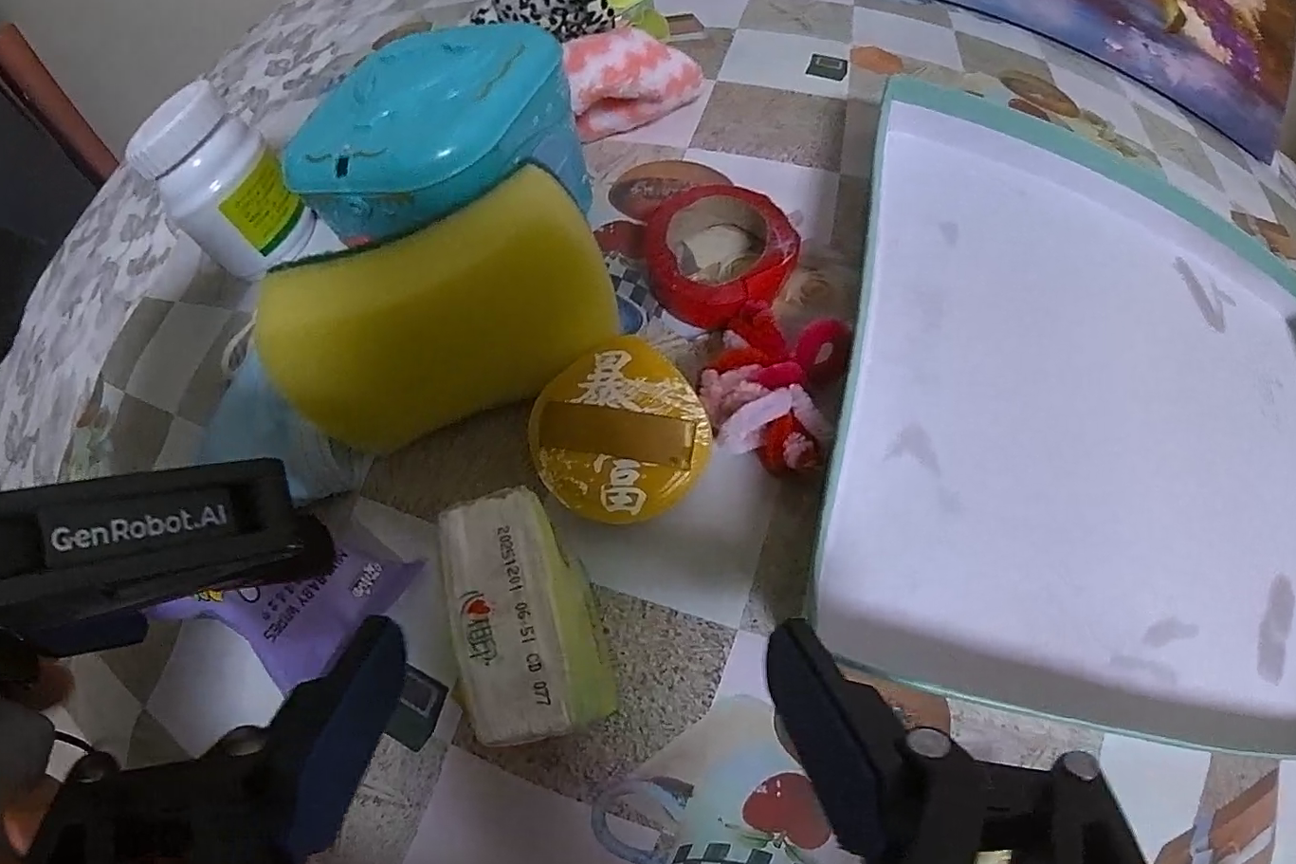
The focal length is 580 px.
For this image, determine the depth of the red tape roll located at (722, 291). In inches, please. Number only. 6.9
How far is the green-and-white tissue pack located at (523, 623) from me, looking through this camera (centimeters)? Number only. 10.3
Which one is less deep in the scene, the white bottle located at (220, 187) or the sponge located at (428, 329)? sponge
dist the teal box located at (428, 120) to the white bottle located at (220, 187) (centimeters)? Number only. 13.7
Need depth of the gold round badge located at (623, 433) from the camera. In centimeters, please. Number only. 15.9
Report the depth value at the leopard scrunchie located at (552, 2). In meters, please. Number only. 0.192
